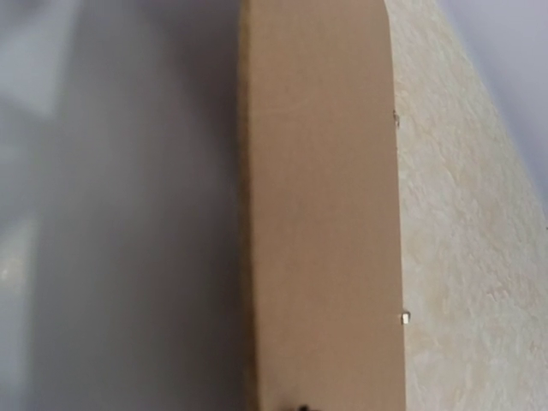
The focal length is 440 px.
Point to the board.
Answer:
(317,214)

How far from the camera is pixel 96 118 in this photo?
8.30 inches

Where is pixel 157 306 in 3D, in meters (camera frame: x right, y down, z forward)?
(-0.056, 0.050, 0.210)

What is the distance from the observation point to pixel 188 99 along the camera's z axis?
24.8 centimetres

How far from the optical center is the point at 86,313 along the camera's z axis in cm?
18.8

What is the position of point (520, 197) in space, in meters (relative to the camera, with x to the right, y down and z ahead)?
(0.355, -0.012, 0.569)

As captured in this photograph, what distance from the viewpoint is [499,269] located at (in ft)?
1.56

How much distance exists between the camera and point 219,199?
247mm

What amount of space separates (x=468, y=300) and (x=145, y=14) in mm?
385

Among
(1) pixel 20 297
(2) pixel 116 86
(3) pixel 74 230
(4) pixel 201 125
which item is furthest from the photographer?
(4) pixel 201 125

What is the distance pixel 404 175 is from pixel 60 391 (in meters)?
0.32

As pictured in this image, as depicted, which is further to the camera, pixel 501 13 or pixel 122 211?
pixel 501 13

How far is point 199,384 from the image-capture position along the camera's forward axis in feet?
0.70

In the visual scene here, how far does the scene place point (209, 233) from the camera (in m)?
0.24

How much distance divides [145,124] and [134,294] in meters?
0.09

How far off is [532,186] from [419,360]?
42.6cm

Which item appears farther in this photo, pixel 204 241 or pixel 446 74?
pixel 446 74

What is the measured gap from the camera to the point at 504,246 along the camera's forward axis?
0.50 m
